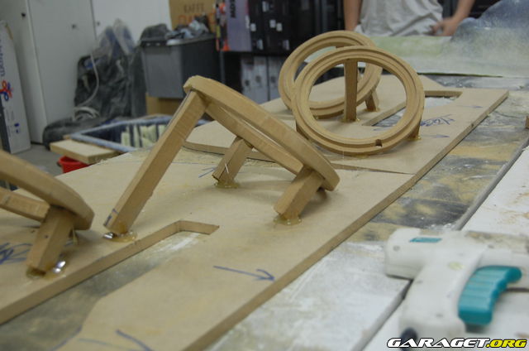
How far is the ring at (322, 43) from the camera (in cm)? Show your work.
Edges: (279, 74), (381, 74)
Actual size ≈ 18.8 cm
Apparent size = 381 - 279 = 102 px
Focal length ≈ 620 px
Distance from the camera = focal length × actual size / apparent size = 620 × 18.8 / 102 = 114.3 cm
